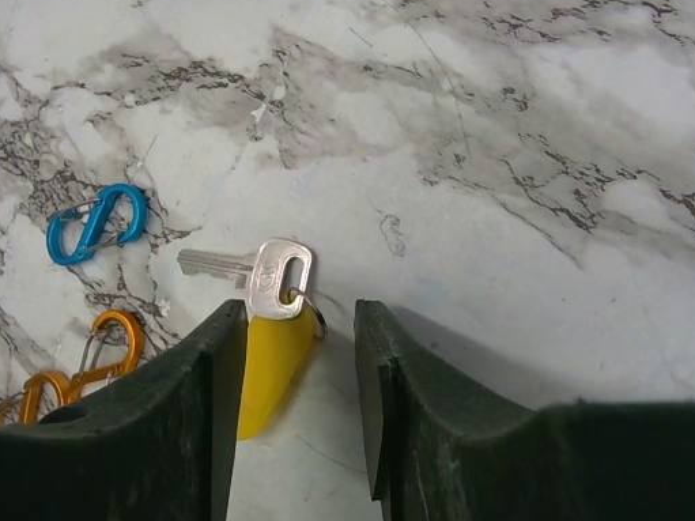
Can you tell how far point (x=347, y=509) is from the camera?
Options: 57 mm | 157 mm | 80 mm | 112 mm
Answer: 157 mm
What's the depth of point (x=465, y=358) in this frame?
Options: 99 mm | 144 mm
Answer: 144 mm
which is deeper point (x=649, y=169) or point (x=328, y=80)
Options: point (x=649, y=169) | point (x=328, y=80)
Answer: point (x=328, y=80)
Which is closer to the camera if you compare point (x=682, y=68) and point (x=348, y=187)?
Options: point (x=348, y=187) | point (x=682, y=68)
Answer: point (x=682, y=68)
